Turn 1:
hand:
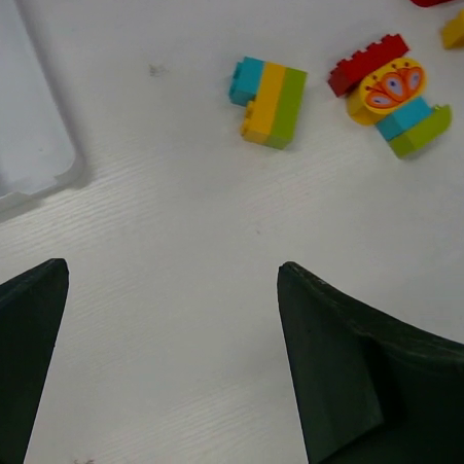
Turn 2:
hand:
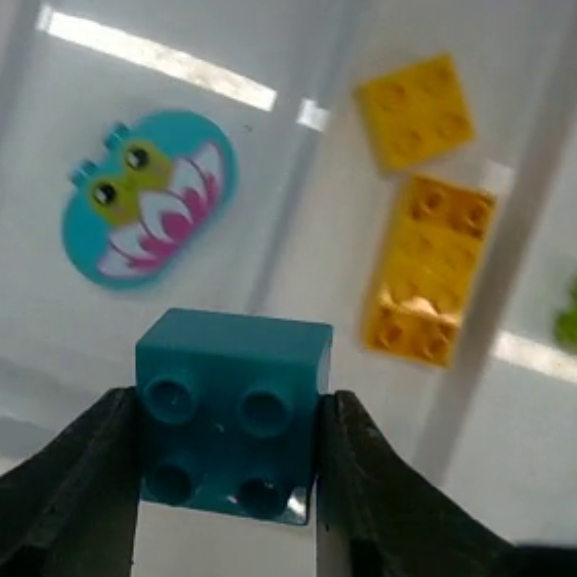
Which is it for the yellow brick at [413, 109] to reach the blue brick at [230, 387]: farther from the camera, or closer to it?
closer

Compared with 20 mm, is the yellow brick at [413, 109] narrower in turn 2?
nope

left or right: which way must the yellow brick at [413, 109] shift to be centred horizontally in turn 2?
left

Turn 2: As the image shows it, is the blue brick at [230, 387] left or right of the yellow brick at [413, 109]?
left

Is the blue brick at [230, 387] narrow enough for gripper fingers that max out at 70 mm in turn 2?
yep

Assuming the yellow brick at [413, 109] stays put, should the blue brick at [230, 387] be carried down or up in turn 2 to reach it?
up

